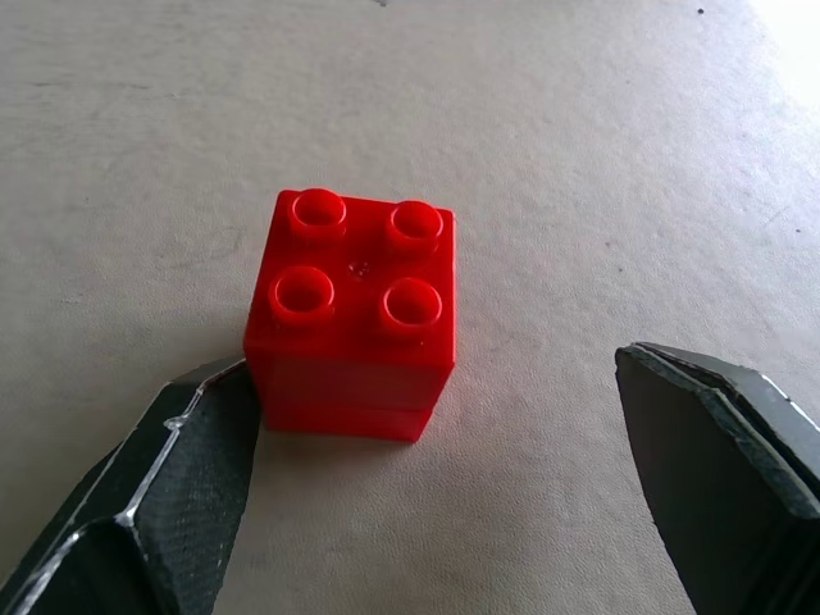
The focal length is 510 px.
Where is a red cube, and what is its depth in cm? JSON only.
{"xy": [351, 329], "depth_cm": 7.8}
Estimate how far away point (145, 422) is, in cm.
6.8
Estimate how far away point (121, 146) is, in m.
0.131
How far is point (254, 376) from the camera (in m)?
0.080
